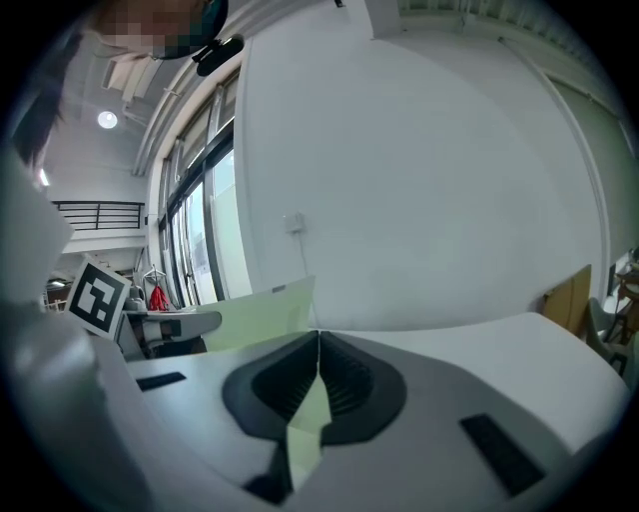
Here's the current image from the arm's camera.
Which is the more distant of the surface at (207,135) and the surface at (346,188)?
The surface at (207,135).

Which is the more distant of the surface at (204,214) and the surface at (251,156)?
The surface at (204,214).

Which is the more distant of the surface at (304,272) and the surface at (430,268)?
The surface at (304,272).

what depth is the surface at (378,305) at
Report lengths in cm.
56.0 centimeters.

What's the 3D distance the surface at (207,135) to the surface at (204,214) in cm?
125.0 centimeters.

